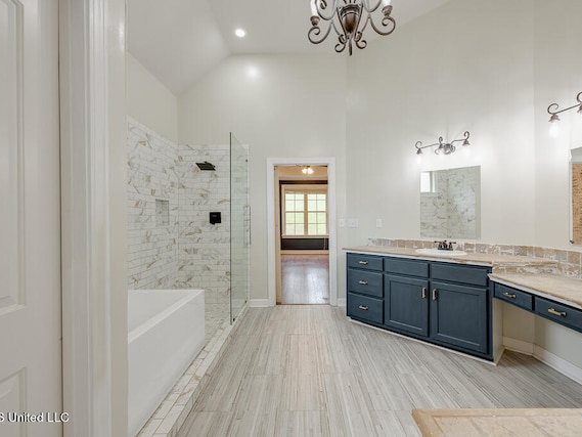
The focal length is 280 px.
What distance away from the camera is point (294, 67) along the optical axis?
3.92m

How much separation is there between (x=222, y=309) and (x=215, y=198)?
151 centimetres

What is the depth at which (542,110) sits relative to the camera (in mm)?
2368

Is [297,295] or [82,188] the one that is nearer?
[82,188]

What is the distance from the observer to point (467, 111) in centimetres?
287

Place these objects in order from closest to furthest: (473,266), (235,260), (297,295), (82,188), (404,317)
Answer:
(82,188)
(473,266)
(404,317)
(235,260)
(297,295)

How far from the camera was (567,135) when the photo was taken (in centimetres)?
217

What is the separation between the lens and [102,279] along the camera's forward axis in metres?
1.00

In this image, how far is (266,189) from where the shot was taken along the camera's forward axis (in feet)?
12.9

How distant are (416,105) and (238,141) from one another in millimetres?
2254

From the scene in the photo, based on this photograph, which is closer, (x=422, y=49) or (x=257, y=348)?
(x=257, y=348)

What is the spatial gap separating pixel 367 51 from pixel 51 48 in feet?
12.0

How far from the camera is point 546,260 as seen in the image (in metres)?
2.26

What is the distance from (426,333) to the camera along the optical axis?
2636 mm

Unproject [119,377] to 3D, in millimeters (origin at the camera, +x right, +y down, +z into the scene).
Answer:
(-661, 614, 1106)

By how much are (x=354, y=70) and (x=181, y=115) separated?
2.48m

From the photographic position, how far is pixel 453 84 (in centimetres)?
297

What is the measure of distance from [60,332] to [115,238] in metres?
0.34

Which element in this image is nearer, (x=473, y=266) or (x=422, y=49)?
(x=473, y=266)

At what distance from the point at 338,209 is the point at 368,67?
193 cm

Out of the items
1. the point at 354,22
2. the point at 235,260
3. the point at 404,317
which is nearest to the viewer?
the point at 354,22

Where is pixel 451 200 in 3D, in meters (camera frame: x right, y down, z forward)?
(1.79, -0.20, 3.00)

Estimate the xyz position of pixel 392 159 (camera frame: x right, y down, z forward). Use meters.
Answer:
(1.29, -0.75, 3.45)
